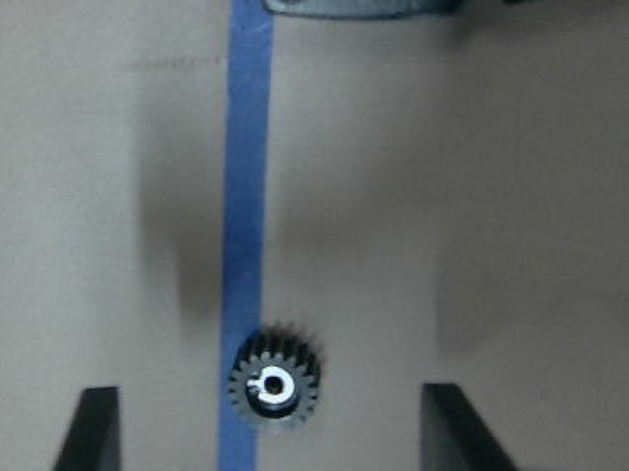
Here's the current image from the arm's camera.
(1) how far forward along the gripper's axis is the bearing gear relative to the finger tips
I need it in mm.
Solution: That'd be 27 mm.
(2) What side-to-side motion aligns the claw with the bearing gear (mm)?
Solution: From here, 4 mm to the right.
